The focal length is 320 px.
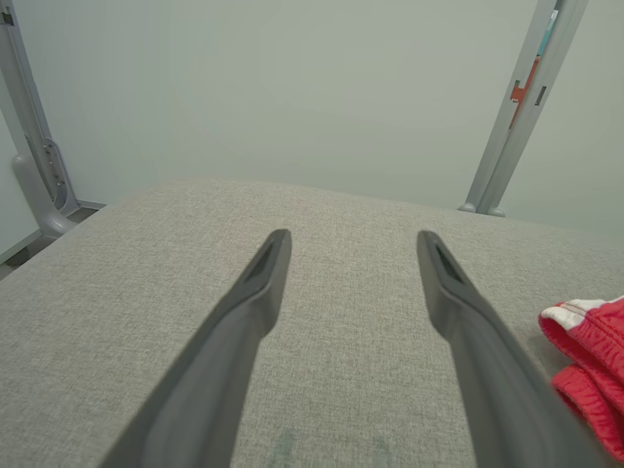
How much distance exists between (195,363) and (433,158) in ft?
2.156

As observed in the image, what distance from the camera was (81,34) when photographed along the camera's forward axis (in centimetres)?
63.6

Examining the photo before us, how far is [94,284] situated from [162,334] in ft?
0.270

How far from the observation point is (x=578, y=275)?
277 mm

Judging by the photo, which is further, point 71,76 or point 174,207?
point 71,76

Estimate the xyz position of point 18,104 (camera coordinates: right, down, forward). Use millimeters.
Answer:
(-631, -279, 705)

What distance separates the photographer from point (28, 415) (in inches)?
6.79

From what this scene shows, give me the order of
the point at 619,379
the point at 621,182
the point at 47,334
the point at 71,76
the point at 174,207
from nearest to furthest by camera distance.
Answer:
1. the point at 619,379
2. the point at 47,334
3. the point at 174,207
4. the point at 621,182
5. the point at 71,76

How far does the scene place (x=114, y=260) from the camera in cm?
27.6

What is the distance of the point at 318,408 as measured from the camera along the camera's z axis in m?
0.176

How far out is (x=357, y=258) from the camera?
279 mm

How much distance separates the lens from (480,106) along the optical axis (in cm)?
55.9

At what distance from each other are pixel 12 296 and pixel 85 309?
0.222ft

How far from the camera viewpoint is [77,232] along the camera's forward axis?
325 mm

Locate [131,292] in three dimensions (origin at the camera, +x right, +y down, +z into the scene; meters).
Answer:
(-0.131, 0.043, 0.245)

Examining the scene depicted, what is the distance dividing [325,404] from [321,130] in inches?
22.18

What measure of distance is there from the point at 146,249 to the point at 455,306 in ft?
0.911

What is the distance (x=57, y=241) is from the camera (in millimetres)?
322

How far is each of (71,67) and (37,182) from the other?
25.5cm

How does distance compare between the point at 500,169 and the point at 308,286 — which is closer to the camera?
the point at 308,286

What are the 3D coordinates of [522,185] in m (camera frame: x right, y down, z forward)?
(0.449, -0.103, 0.626)

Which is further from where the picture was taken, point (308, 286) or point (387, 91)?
point (387, 91)

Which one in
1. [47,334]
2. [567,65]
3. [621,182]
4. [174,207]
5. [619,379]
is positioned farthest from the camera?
[621,182]
